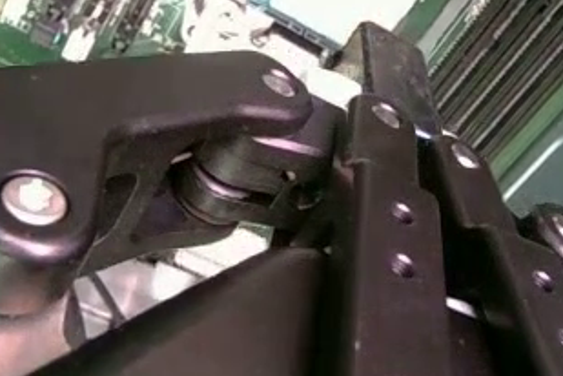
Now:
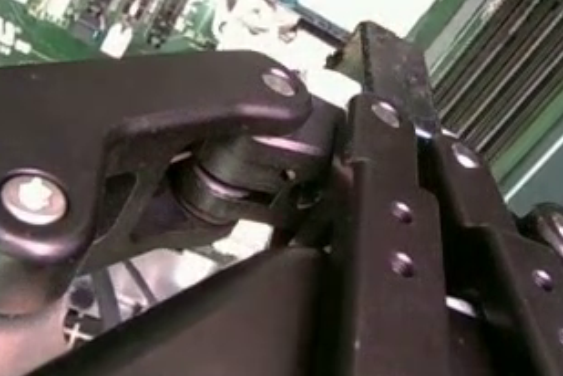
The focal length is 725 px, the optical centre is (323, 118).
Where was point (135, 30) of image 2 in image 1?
[99, 33]
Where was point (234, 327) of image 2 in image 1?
on the gripper
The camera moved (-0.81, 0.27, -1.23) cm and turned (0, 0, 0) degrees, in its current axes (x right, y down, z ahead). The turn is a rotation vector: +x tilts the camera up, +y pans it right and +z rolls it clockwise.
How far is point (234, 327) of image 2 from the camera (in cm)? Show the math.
Same point in image 1: it moves with the camera, so can't triangulate
Estimated depth ≈ 7.3 cm
